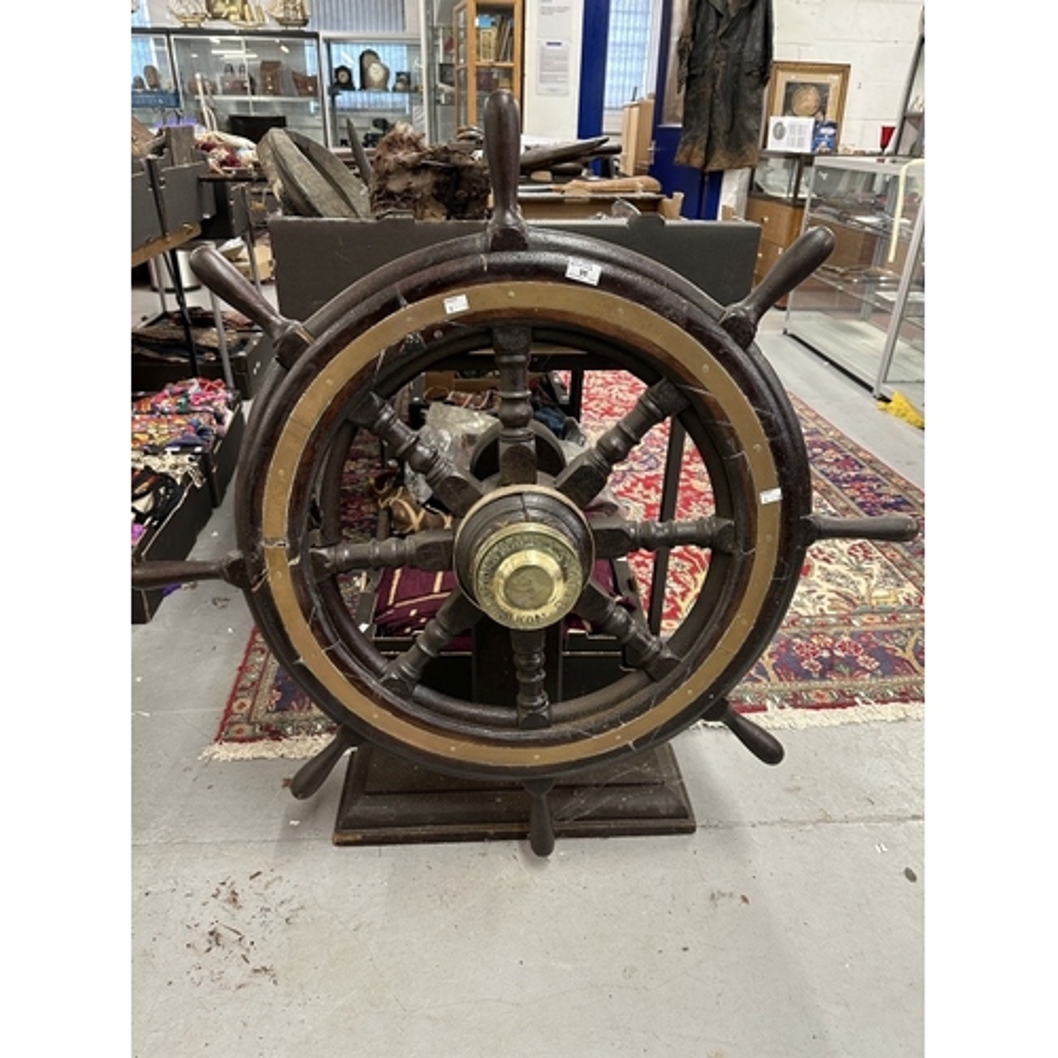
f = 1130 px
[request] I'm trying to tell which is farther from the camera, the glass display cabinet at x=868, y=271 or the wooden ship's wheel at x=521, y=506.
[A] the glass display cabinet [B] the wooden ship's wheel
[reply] [A]
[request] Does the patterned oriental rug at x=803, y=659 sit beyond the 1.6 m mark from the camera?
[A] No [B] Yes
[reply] [B]
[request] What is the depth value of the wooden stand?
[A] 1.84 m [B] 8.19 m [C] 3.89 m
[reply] [A]
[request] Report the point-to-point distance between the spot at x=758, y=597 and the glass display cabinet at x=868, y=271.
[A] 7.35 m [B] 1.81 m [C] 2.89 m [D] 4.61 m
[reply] [C]
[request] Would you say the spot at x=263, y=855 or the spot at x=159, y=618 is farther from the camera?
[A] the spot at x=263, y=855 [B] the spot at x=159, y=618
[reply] [B]
